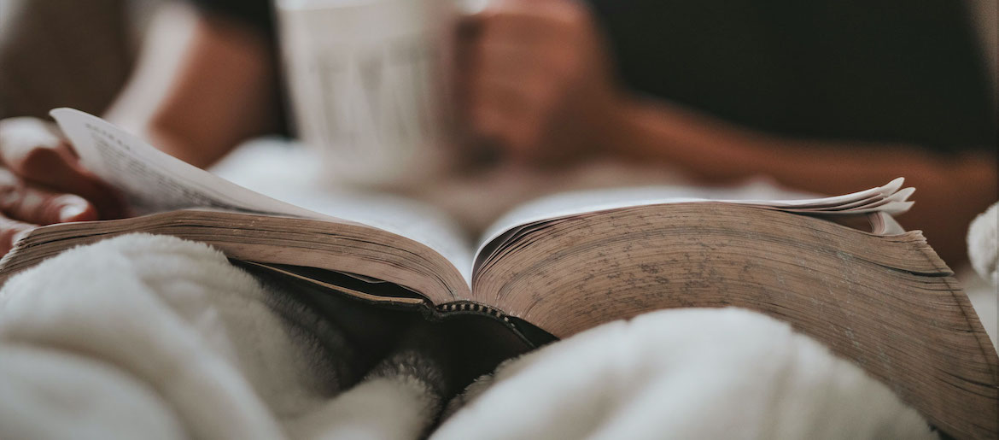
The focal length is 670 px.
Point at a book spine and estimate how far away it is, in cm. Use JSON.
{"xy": [474, 310], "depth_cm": 21.6}
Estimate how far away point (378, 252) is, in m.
0.221
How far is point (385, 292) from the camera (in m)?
0.224
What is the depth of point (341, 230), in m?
0.219
